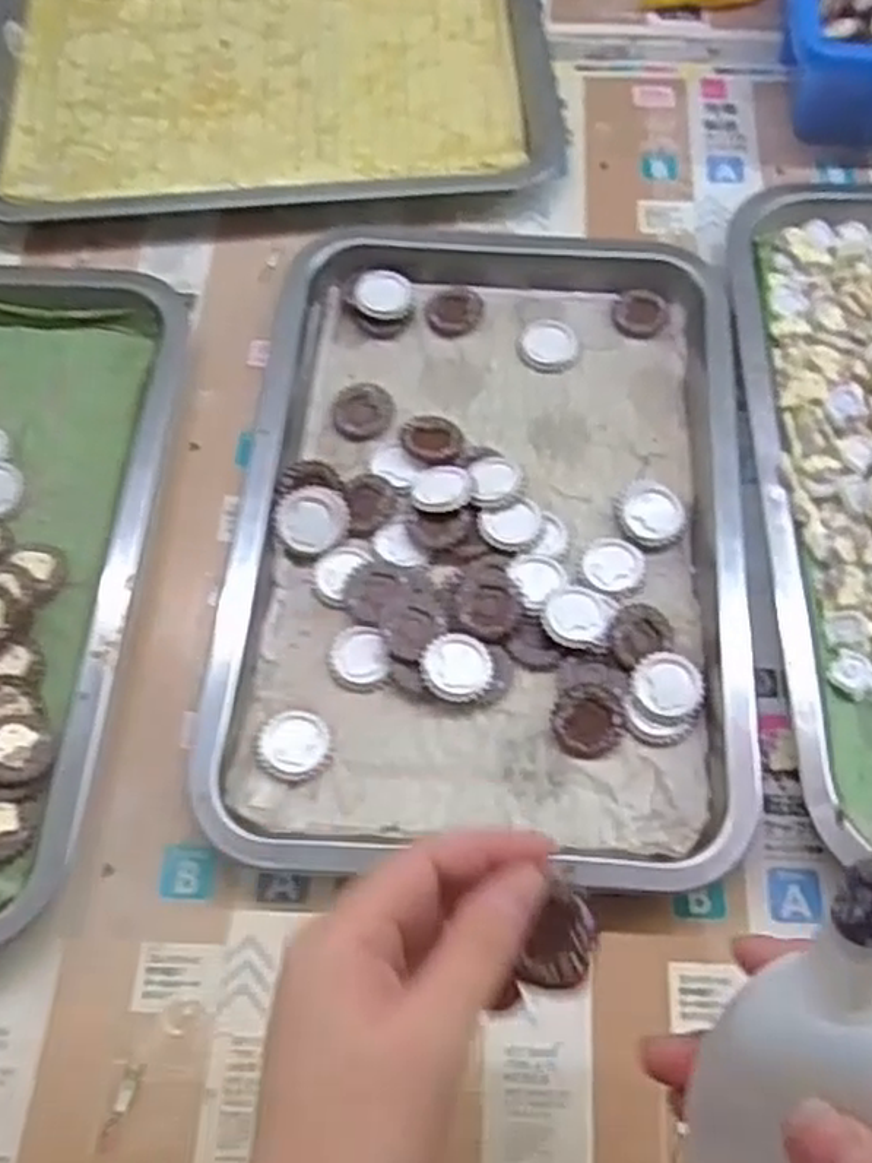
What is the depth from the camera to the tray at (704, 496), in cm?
42.9
